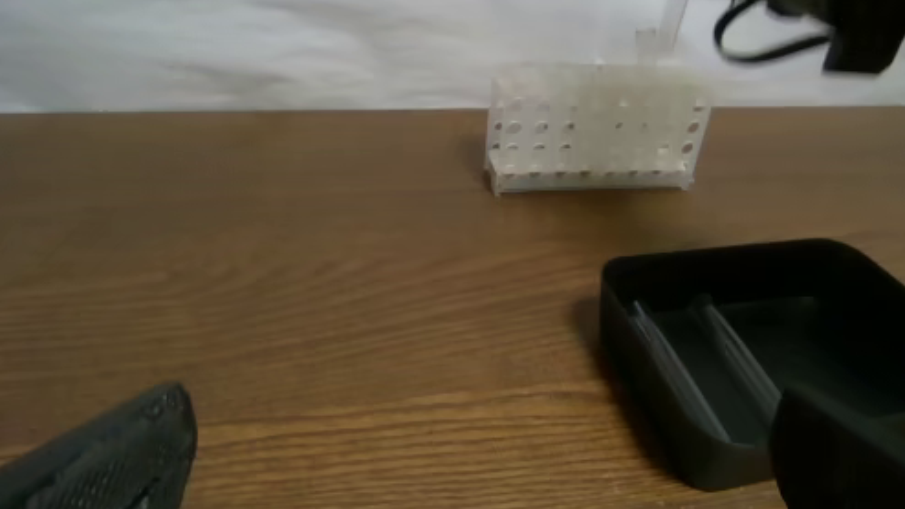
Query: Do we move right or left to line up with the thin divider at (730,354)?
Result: right
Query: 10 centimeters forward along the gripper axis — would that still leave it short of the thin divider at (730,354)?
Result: Yes
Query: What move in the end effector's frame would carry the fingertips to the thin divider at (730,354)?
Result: Right 13.6 centimeters, down 16.3 centimeters, forward 21.2 centimeters
